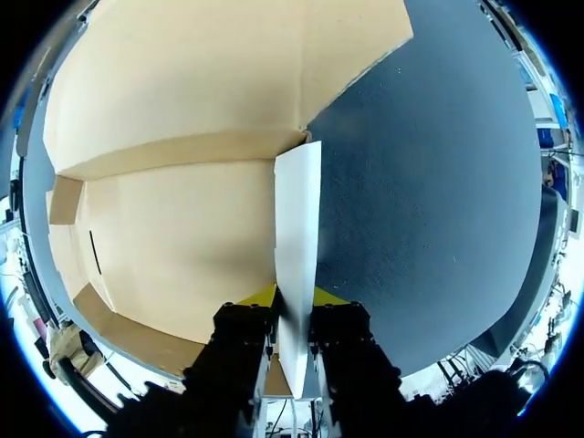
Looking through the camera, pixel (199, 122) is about 7.6 cm away.
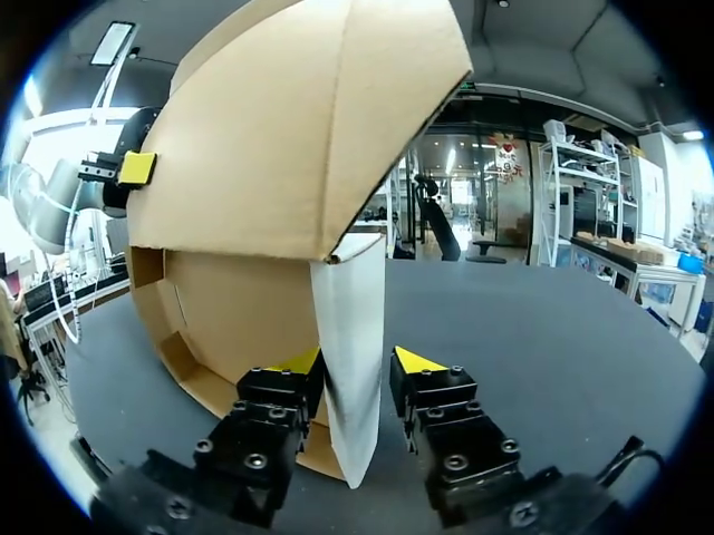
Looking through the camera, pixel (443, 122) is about 270.6 cm away.
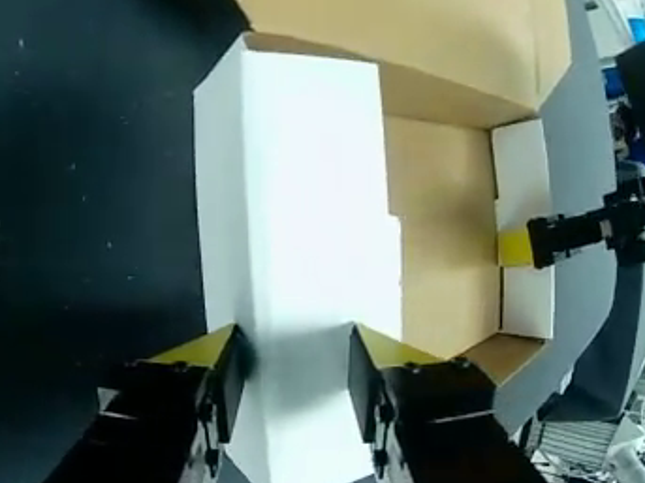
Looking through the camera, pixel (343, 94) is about 11.2 cm away.
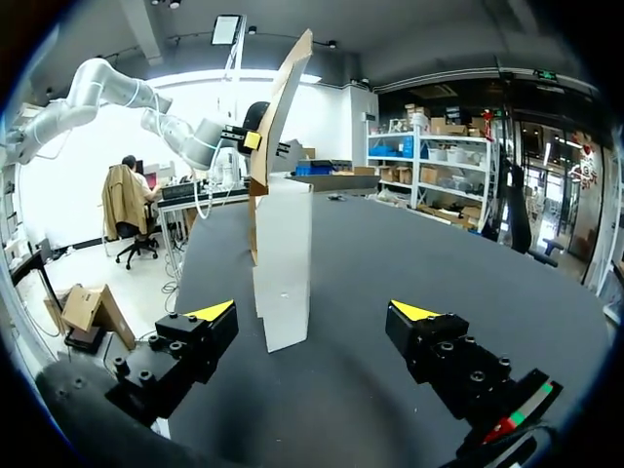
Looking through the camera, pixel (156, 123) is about 47.3 cm away.
